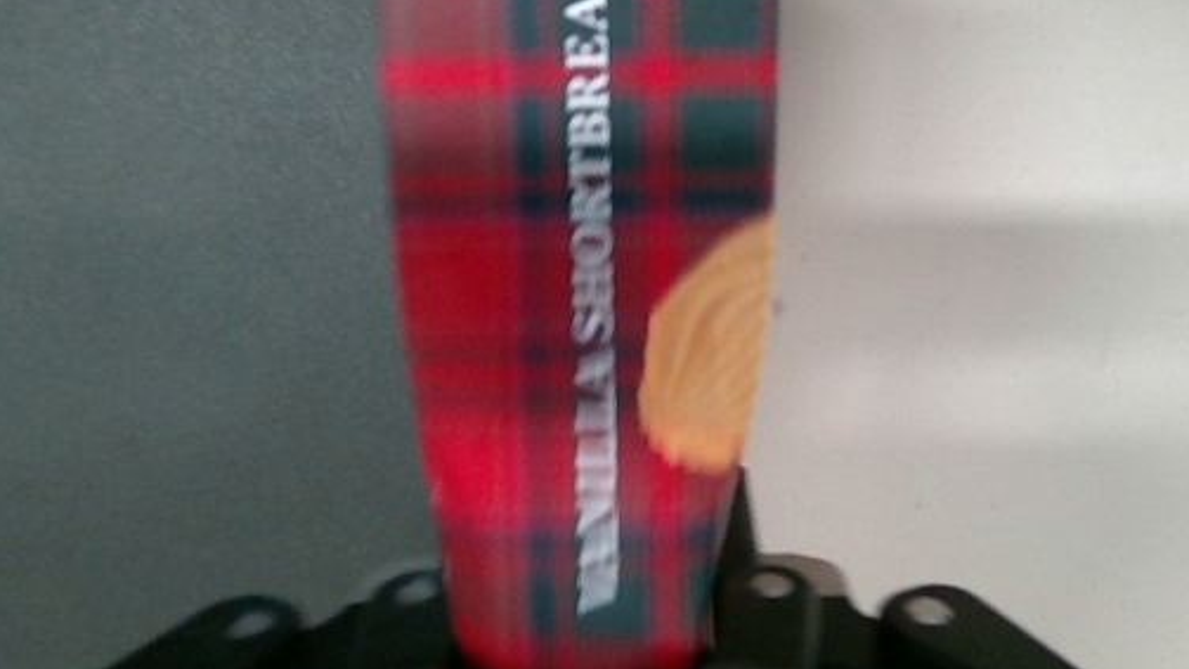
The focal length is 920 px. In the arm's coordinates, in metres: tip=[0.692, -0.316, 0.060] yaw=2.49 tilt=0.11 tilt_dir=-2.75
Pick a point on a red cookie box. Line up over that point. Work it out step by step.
Red cookie box: at (580, 199)
Where the gripper would land: (607, 504)
Gap right in the picture ≈ -0.001 m
Gap up in the picture ≈ 0.059 m
Picture right, in the arm's axes = (cos(yaw), sin(yaw)) = (cos(2.49), sin(2.49)) = (-0.795, 0.606)
Picture up, in the arm's axes = (-sin(yaw), cos(yaw)) = (-0.606, -0.795)
Move = gap right × picture right + gap up × picture up = -0.001 × (-0.795, 0.606) + 0.059 × (-0.606, -0.795) = (-0.035, -0.048) m
Goal = tip + move = (0.692, -0.316) + (-0.035, -0.048) = (0.657, -0.364) m
Length of the move = √((-0.035)² + (-0.048)²) = 0.059 m
Lined up to begin with (within 0.02 m)? 0.059 ≥ 0.02, so no
